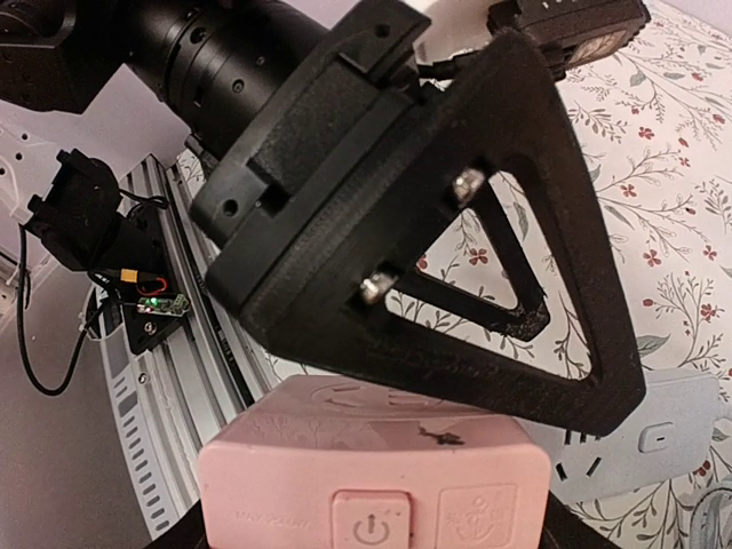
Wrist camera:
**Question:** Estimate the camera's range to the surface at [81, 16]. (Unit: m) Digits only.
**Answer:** 0.089

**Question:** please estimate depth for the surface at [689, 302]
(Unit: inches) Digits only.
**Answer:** 8.1

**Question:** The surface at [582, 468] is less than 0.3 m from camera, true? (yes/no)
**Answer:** yes

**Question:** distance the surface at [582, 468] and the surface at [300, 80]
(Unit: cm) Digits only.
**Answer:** 23.5

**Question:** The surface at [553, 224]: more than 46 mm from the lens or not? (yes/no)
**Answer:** yes

